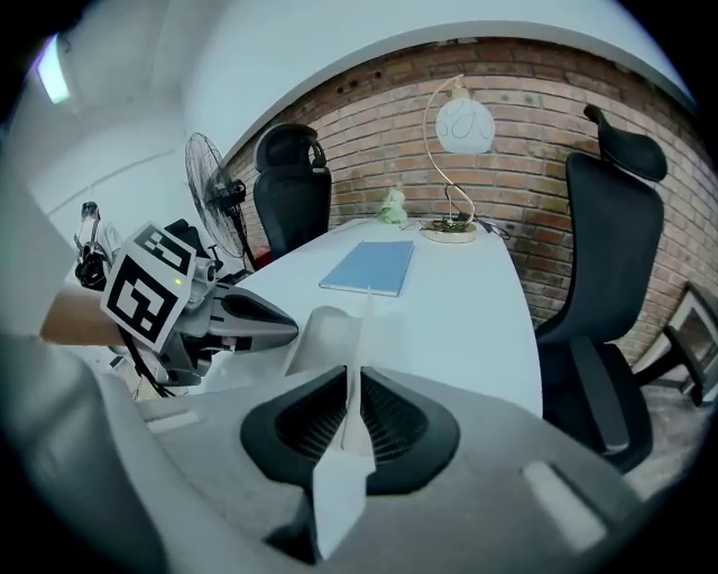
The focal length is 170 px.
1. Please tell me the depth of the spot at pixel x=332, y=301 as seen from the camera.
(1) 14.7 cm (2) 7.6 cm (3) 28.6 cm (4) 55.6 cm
(3) 28.6 cm
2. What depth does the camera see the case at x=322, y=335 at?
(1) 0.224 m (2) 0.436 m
(1) 0.224 m
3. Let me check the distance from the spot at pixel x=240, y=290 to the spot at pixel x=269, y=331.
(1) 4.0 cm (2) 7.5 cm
(2) 7.5 cm
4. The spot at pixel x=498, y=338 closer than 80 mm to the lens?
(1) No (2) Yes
(1) No
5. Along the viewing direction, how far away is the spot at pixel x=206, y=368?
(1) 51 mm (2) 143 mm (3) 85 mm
(2) 143 mm
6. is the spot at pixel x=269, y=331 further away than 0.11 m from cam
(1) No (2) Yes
(2) Yes
